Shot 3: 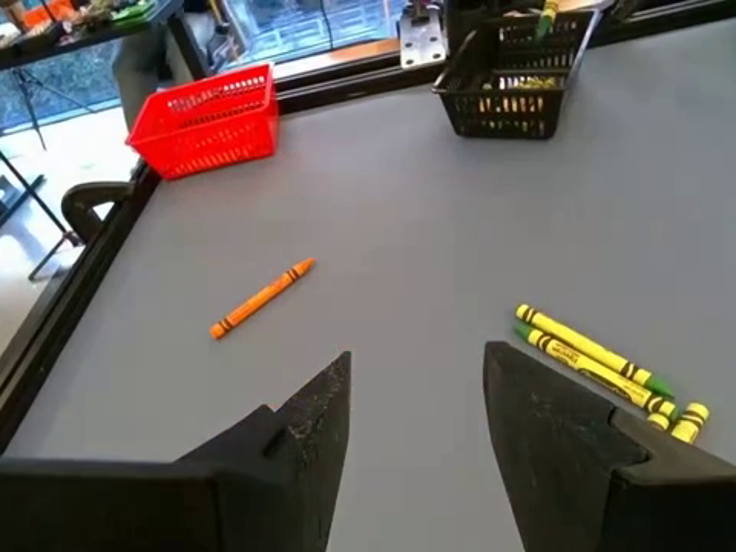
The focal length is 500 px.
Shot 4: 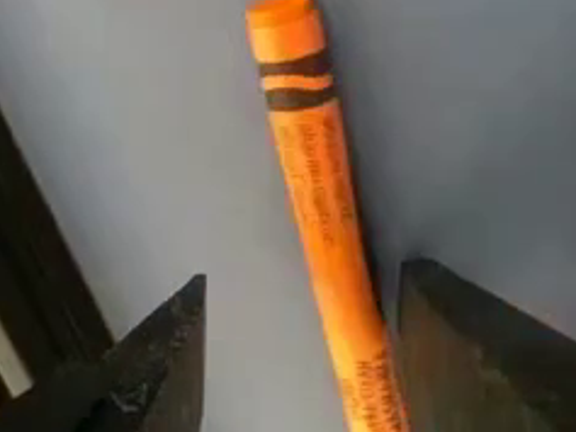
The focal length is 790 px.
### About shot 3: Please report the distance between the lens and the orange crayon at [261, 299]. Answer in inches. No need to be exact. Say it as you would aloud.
fourteen inches

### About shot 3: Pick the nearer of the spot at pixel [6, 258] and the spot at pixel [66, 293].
the spot at pixel [66, 293]

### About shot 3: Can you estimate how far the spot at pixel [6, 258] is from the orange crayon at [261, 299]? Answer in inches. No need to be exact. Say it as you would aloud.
ninety-seven inches

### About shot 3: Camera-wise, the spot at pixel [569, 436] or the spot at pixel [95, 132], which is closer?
the spot at pixel [569, 436]

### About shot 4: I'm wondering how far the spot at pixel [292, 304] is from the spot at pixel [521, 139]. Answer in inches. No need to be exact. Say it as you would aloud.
two inches

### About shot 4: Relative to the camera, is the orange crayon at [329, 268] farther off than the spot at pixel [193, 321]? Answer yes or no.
yes

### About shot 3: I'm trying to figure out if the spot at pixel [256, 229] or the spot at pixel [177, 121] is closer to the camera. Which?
the spot at pixel [256, 229]

